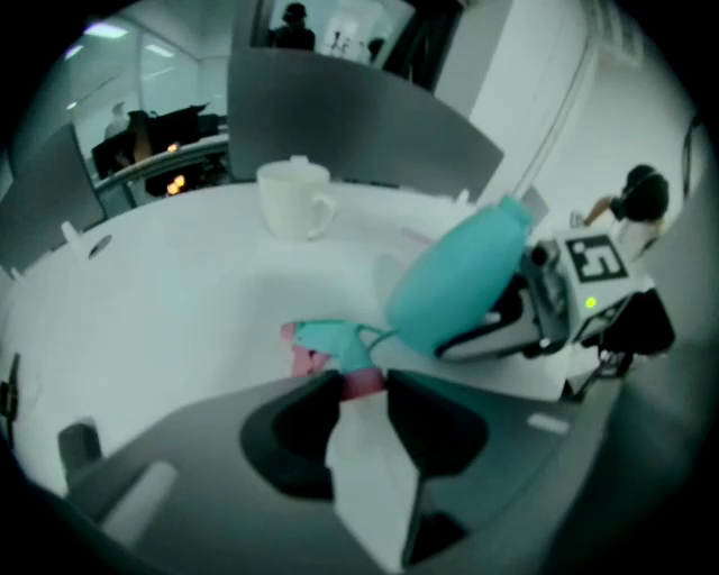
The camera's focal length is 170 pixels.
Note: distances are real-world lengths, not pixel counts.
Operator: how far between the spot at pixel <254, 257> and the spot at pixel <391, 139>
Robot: About 37.1 centimeters.
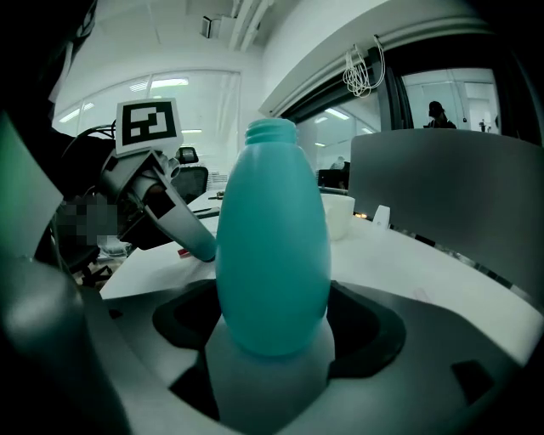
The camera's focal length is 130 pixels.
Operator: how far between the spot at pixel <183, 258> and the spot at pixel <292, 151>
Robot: About 21.7 centimeters.
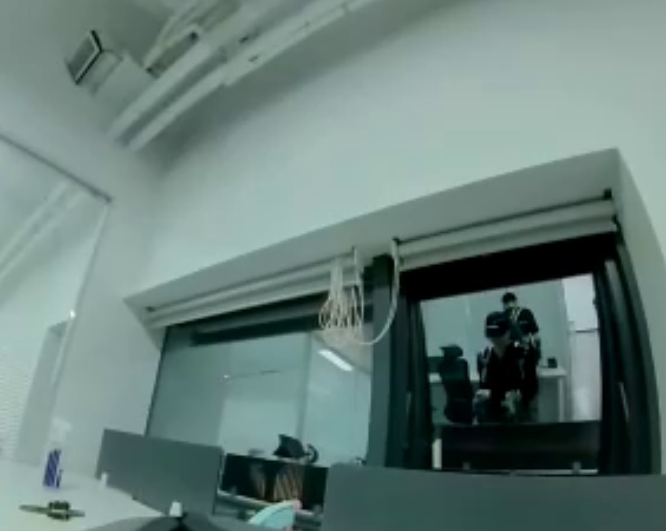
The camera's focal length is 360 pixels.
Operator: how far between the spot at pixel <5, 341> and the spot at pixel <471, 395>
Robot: About 202.1 centimeters.
